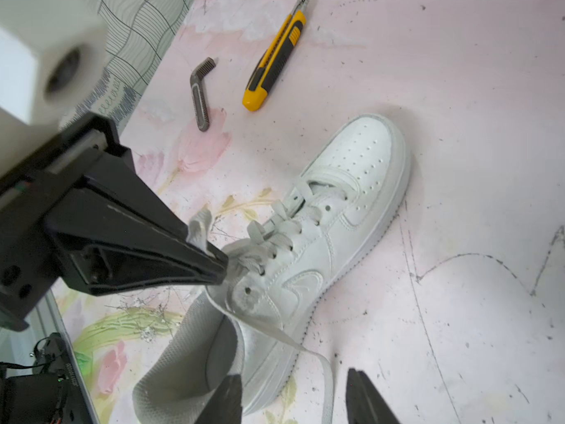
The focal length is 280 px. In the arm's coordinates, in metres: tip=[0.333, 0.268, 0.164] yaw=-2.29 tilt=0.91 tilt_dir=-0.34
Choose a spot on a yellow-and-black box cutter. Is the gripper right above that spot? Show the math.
Yellow-and-black box cutter: at (276, 58)
Where the gripper would land: (375, 362)
Error right in the picture ≈ -0.088 m
Error up in the picture ≈ 0.335 m
Picture right, in the arm's axes = (cos(yaw), sin(yaw)) = (cos(-2.29), sin(-2.29)) = (-0.659, -0.752)
Picture up, in the arm's axes = (-sin(yaw), cos(yaw)) = (0.752, -0.659)
Move = error right × picture right + error up × picture up = -0.088 × (-0.659, -0.752) + 0.335 × (0.752, -0.659) = (0.310, -0.155) m
Target = tip + move = (0.333, 0.268) + (0.310, -0.155) = (0.643, 0.113) m
Distance to move = √(0.310² + (-0.155)²) = 0.347 m
Lined up (within 0.02 m)? 0.347 ≥ 0.02, so no
